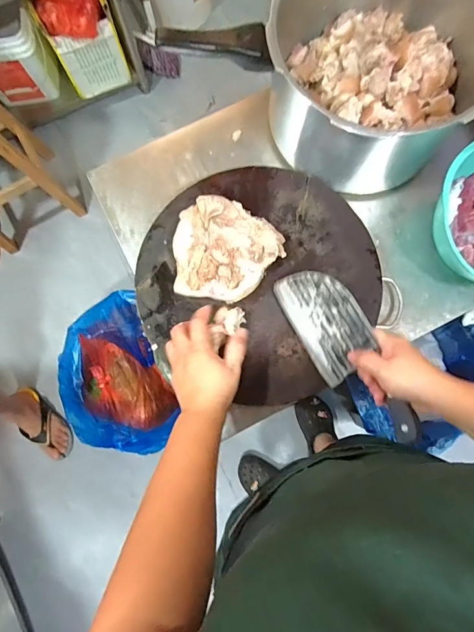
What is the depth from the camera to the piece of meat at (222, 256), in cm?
52.2
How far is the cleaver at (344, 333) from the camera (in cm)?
48.9
